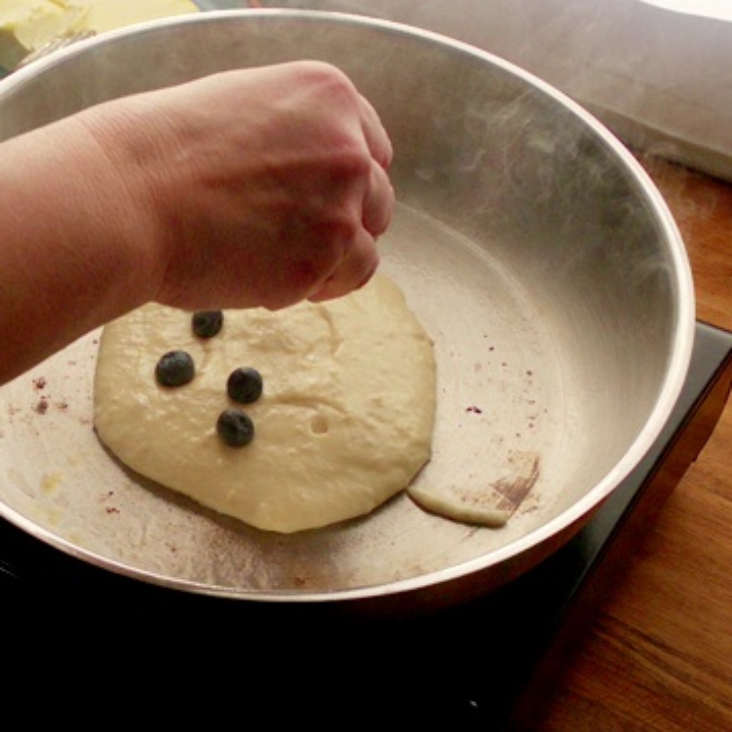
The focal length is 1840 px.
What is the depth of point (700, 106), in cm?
83.4
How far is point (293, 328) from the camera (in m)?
0.72
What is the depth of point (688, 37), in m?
0.82
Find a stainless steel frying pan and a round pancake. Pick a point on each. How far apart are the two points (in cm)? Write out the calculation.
Stainless steel frying pan: pixel (472, 273), depth ≈ 75.5 cm
Round pancake: pixel (297, 417), depth ≈ 68.6 cm
Offset in the image plane ≈ 9.6 cm
Depth offset = 75.5 − 68.6 = 6.9 cm
Total distance = √(offset in the image plane² + depth offset²) = √(9.6² + 6.9²) = 11.8 cm
